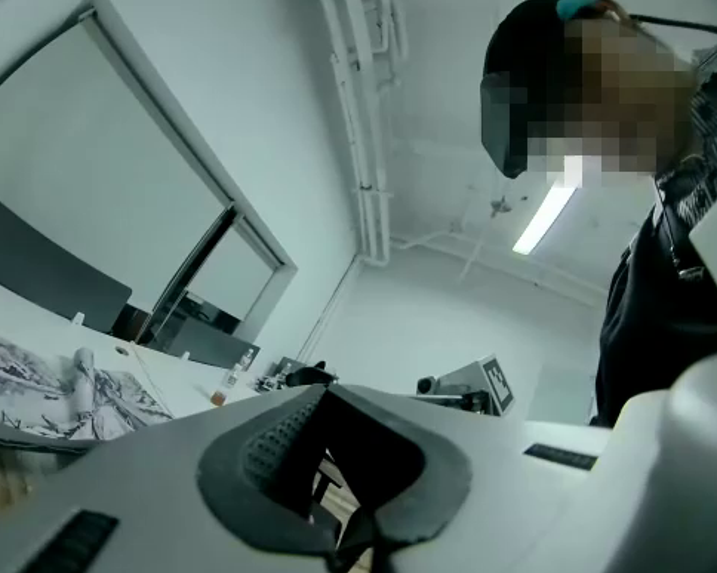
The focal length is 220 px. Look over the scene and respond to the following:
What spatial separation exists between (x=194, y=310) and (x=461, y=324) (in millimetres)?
3035

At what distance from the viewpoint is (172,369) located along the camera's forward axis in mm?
836

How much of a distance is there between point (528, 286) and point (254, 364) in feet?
12.393

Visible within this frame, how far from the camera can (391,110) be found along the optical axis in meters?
1.911

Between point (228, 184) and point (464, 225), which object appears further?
point (464, 225)

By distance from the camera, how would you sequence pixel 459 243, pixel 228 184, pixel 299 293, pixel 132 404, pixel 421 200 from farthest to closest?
pixel 459 243 > pixel 421 200 > pixel 299 293 > pixel 228 184 > pixel 132 404

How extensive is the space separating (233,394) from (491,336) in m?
3.049

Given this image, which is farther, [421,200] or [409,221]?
[409,221]

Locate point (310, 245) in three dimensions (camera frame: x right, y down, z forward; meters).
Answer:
(-0.442, -0.387, 2.017)

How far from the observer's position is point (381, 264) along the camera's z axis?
10.400 ft

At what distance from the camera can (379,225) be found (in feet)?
9.058

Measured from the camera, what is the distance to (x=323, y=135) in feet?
5.253

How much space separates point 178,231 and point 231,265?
53.5 cm

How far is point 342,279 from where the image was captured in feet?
10.160

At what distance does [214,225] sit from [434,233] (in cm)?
270.3

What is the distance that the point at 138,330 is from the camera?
89.3 centimetres

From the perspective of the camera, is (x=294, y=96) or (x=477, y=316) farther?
(x=477, y=316)

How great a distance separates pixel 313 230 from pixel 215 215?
3.106 feet

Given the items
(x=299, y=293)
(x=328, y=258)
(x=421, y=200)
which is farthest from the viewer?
(x=421, y=200)

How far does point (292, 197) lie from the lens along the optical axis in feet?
5.066

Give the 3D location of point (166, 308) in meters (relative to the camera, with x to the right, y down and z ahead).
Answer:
(-1.160, 0.149, 1.067)

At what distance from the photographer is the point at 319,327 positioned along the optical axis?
2839 mm

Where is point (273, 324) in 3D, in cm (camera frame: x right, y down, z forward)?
(-75.1, 35.1, 188.2)
